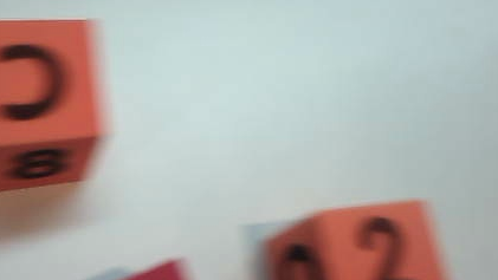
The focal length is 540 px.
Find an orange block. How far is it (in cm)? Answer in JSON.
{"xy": [30, 124], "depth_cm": 18.7}
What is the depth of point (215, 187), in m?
0.252
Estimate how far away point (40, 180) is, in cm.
22.2
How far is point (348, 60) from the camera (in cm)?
30.2
